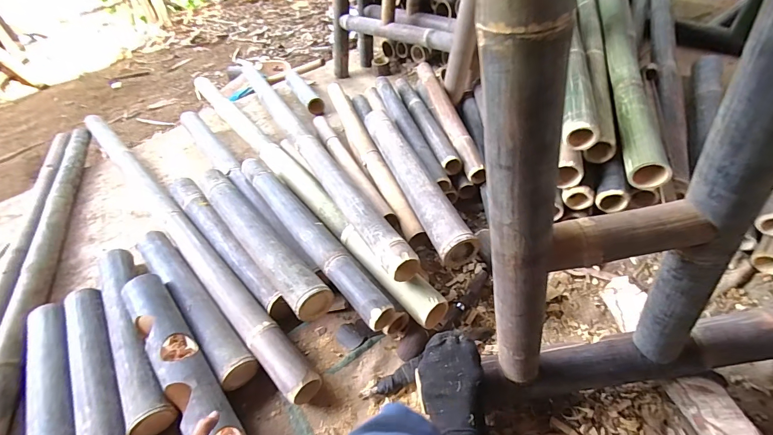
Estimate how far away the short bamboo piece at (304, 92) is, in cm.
151.3
